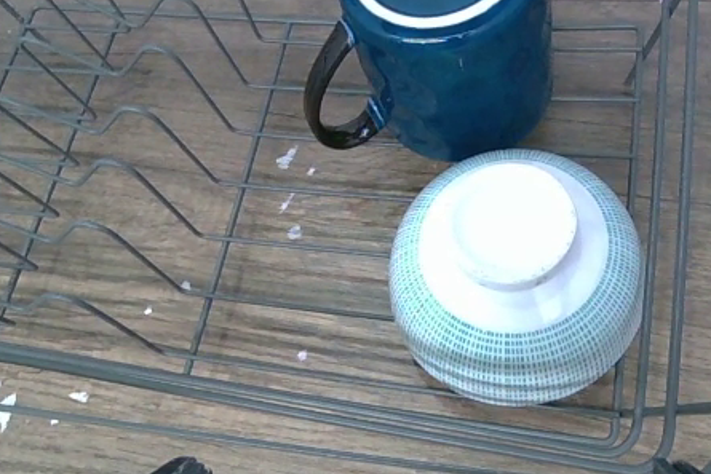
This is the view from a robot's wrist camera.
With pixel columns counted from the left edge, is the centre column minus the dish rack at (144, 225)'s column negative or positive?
positive
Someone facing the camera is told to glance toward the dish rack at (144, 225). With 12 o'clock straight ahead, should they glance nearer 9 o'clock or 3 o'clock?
3 o'clock
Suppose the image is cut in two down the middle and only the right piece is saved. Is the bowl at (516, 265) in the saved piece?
yes
